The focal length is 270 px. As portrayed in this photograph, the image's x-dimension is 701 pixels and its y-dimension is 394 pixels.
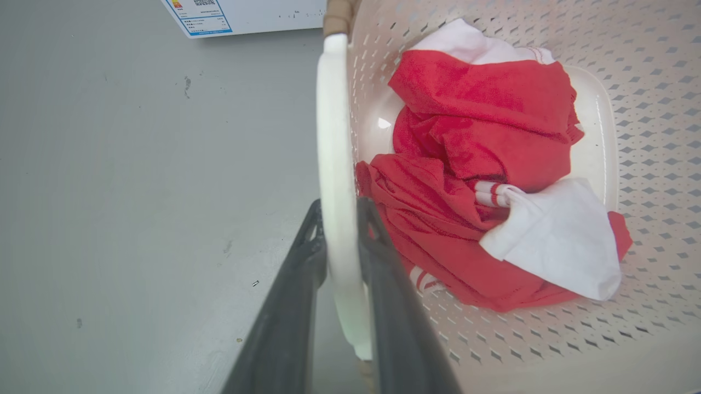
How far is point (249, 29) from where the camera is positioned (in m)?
0.456

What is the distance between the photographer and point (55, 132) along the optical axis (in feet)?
1.419

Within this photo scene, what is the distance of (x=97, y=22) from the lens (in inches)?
19.64

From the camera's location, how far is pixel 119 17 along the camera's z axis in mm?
500

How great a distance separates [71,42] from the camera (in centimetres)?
48.9
